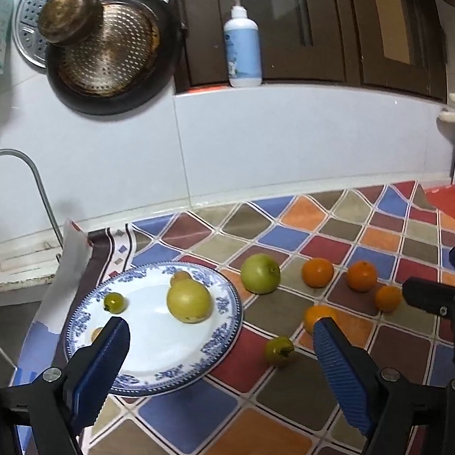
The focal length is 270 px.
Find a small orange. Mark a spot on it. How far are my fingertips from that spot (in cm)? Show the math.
Where the fingertips would meet: pixel (220, 318), depth ≈ 13.1 cm
Small orange: pixel (317, 271), depth ≈ 31.2 cm
Ahead = object depth − fingertip depth = 31.2 − 13.1 = 18.1 cm
Right of the fingertips ≈ 11.7 cm
Down from the fingertips ≈ -0.6 cm
Straight-line distance = √(ahead² + right² + down²) = √(18.1² + 11.7² + (-0.6)²) = 21.6 cm
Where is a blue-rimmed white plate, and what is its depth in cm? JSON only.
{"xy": [171, 352], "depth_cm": 26.5}
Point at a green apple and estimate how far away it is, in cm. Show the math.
Position in the image: (259, 269)
Edge pixels: (260, 253), (260, 294)
Size in pixels = 294 − 253 = 41 px
True size ≈ 4.9 cm
Depth = focal length × true size ÷ size in pixels = 270 × 4.9 ÷ 41 = 32.3 cm
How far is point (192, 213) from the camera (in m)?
0.469
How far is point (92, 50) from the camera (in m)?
0.286
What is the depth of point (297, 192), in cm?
49.3
